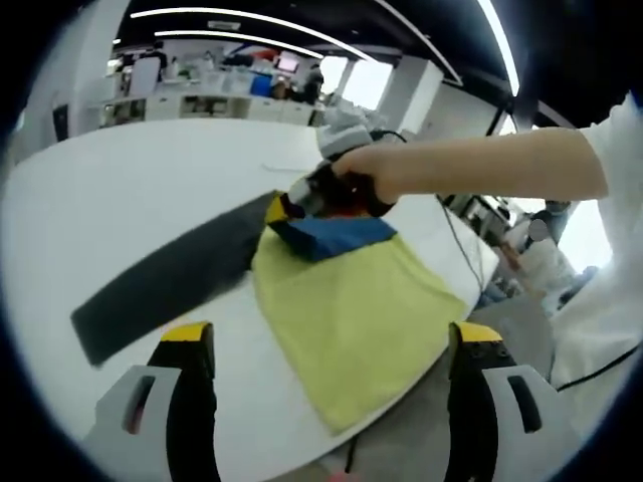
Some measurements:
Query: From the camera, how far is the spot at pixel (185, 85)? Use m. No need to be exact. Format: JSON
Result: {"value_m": 1.7}
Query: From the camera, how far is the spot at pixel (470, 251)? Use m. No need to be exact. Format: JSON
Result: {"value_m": 0.6}
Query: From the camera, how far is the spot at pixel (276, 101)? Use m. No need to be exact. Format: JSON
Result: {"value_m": 2.0}
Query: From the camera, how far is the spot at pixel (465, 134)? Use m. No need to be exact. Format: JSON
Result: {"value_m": 3.8}
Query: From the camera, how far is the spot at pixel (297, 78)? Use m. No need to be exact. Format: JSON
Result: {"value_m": 4.7}
